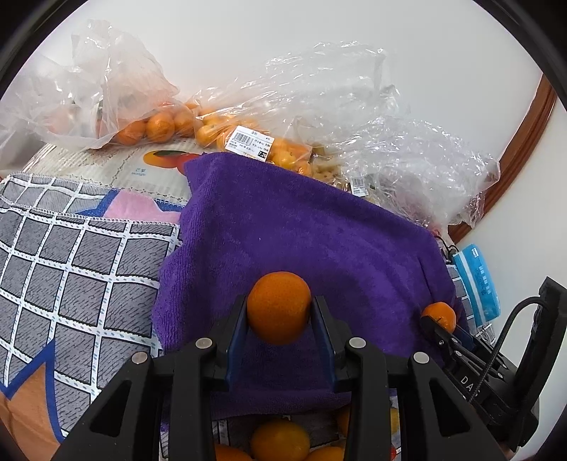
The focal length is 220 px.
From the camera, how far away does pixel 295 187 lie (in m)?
0.221

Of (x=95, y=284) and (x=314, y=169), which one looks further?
(x=314, y=169)

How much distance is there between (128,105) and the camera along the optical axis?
5.21 inches

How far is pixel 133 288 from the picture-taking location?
118mm

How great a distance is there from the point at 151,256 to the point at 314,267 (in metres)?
0.136

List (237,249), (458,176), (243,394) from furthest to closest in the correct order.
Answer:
(458,176) > (237,249) > (243,394)

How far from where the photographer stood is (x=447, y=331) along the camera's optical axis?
0.142 metres

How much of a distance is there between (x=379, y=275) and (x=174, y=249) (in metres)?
0.207

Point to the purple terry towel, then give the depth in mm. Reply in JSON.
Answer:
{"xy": [301, 240], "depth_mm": 208}

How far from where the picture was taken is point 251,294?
11.0 cm

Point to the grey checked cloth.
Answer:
(71,255)

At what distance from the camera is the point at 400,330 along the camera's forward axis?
0.188 m

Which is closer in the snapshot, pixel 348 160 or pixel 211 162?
pixel 211 162

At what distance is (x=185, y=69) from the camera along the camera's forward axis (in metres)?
0.227

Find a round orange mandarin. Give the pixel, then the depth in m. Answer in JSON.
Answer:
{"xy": [279, 307], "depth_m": 0.101}

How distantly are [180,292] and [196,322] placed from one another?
0.020m

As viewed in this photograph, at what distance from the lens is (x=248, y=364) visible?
0.400ft

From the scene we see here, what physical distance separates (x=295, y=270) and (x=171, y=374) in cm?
13.5

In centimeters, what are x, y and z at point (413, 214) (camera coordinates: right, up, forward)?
(21.7, 5.2, 30.3)

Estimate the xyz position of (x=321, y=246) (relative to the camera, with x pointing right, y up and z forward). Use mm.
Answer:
(41, 0, 216)
